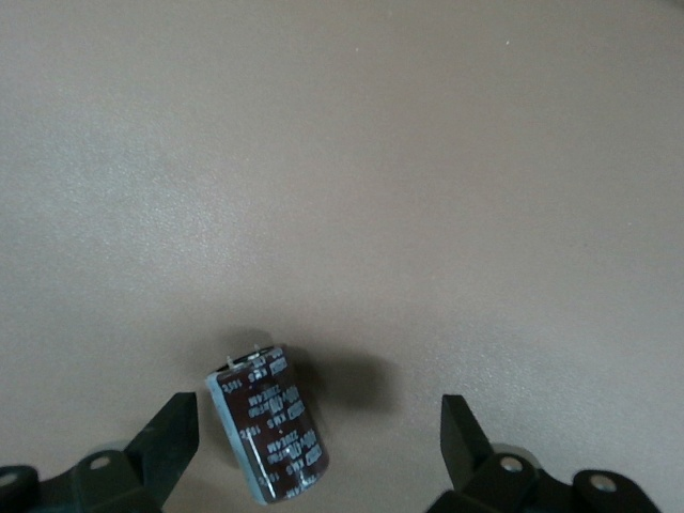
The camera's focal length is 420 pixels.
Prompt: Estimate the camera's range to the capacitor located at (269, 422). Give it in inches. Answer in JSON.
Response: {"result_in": 5.4}

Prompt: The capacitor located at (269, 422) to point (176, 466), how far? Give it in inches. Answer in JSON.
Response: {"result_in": 1.3}

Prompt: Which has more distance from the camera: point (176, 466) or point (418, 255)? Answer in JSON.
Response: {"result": "point (418, 255)"}

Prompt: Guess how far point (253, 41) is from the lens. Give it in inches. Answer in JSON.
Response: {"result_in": 6.7}

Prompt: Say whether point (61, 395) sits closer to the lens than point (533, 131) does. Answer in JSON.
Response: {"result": true}

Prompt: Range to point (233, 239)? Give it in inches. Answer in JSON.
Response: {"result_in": 6.5}

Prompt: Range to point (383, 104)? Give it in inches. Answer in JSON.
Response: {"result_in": 7.0}

